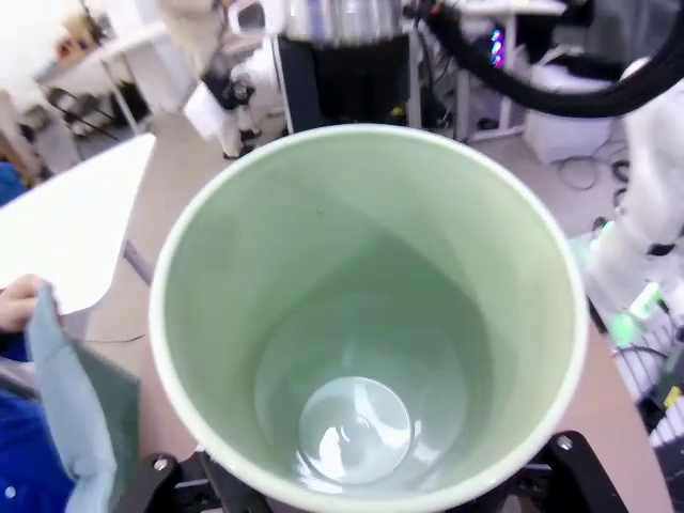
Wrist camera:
how far away is point (550, 165) from the camera in this shot
(Unit: metres) A rough figure will do. Return JSON.
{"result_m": 1.9}
Can you tell if point (233, 155) is more than 1 meter away from the camera? Return JSON.
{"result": true}
Which one's further back, point (510, 34) or point (150, 252)? Return JSON.
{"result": "point (150, 252)"}
